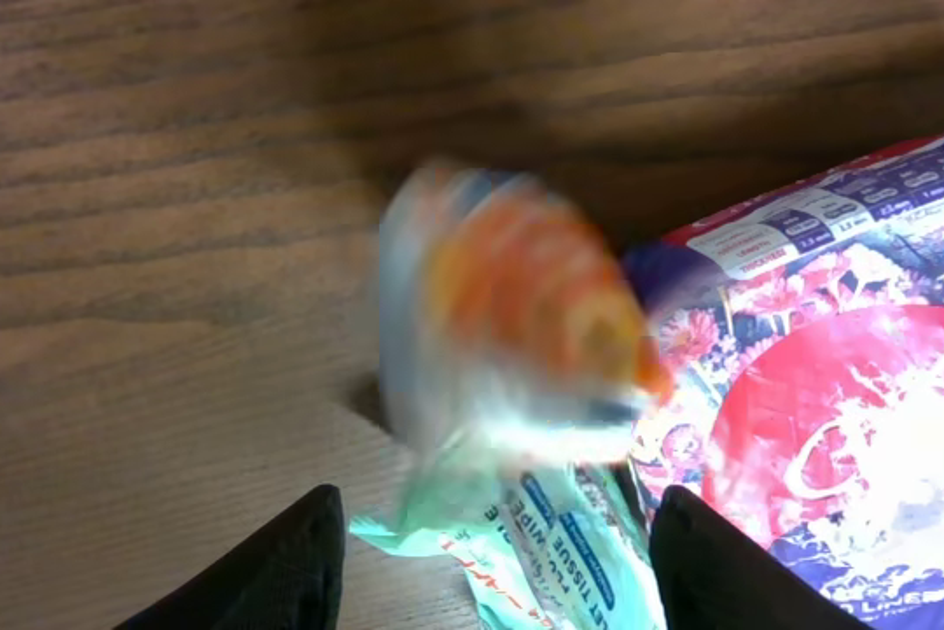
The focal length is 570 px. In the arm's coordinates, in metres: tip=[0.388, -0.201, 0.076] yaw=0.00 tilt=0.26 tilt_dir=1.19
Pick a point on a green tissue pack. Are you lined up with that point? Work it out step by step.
Green tissue pack: at (544, 552)
Going straight down, the gripper lands at: (469, 395)
Error right in the picture ≈ 0.017 m
Error up in the picture ≈ -0.034 m
Picture right, in the arm's axes = (cos(yaw), sin(yaw)) = (cos(0.00), sin(0.00)) = (1.000, 0.000)
Picture up, in the arm's axes = (-sin(yaw), cos(yaw)) = (0.000, 1.000)
Move = error right · picture right + error up · picture up = 0.017 · (1.000, 0.000) + (-0.034) · (0.000, 1.000) = (0.017, -0.034) m
New position = tip + move = (0.388, -0.201) + (0.017, -0.034) = (0.405, -0.235) m
Distance to move = √(0.017² + (-0.034)²) = 0.038 m
Lined up (within 0.02 m)? 0.038 ≥ 0.02, so no
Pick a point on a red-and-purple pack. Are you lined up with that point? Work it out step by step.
Red-and-purple pack: at (876, 385)
Going straight down, the gripper lands at: (469, 395)
Error right in the picture ≈ 0.088 m
Error up in the picture ≈ 0.012 m
Picture right, in the arm's axes = (cos(yaw), sin(yaw)) = (cos(0.00), sin(0.00)) = (1.000, 0.000)
Picture up, in the arm's axes = (-sin(yaw), cos(yaw)) = (0.000, 1.000)
Move = error right · picture right + error up · picture up = 0.088 · (1.000, 0.000) + 0.012 · (0.000, 1.000) = (0.088, 0.012) m
New position = tip + move = (0.388, -0.201) + (0.088, 0.012) = (0.476, -0.189) m
Distance to move = √(0.088² + 0.012²) = 0.089 m
Lined up (within 0.02 m)? 0.089 ≥ 0.02, so no
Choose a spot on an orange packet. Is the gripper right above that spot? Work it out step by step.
Orange packet: at (518, 307)
Going straight down, the gripper lands at: (469, 395)
Error right in the picture ≈ 0.012 m
Error up in the picture ≈ 0.024 m
Picture right, in the arm's axes = (cos(yaw), sin(yaw)) = (cos(0.00), sin(0.00)) = (1.000, 0.000)
Picture up, in the arm's axes = (-sin(yaw), cos(yaw)) = (0.000, 1.000)
Move = error right · picture right + error up · picture up = 0.012 · (1.000, 0.000) + 0.024 · (0.000, 1.000) = (0.012, 0.024) m
New position = tip + move = (0.388, -0.201) + (0.012, 0.024) = (0.400, -0.177) m
Distance to move = √(0.012² + 0.024²) = 0.027 m
Lined up (within 0.02 m)? 0.027 ≥ 0.02, so no
